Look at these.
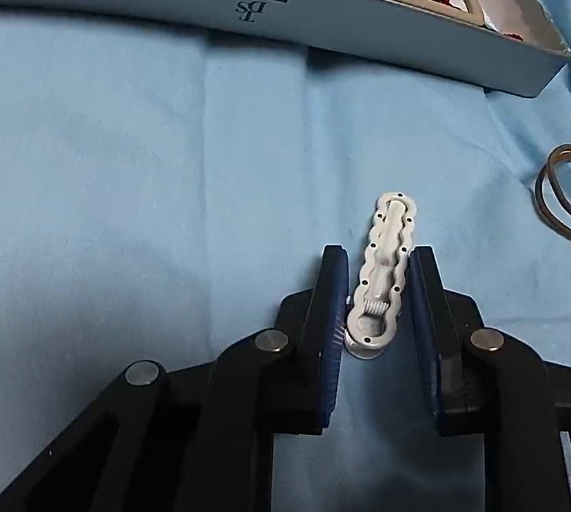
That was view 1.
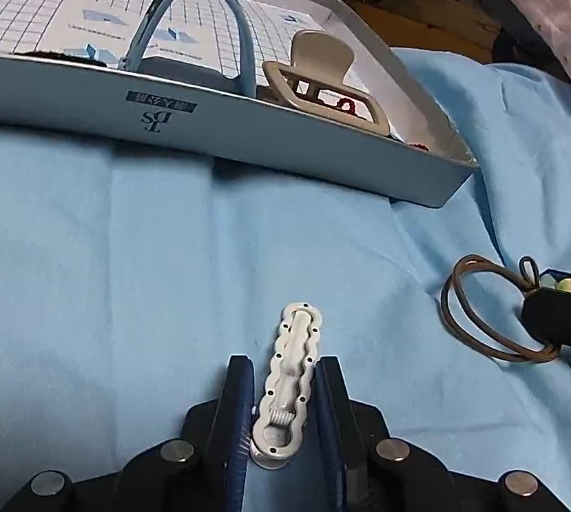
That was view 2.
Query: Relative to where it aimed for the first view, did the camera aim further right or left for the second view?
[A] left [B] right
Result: [B] right
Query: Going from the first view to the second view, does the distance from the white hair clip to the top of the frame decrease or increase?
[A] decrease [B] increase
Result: [B] increase
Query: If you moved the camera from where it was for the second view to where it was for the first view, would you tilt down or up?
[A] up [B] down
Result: [B] down
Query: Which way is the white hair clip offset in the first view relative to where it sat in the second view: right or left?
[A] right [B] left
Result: [A] right
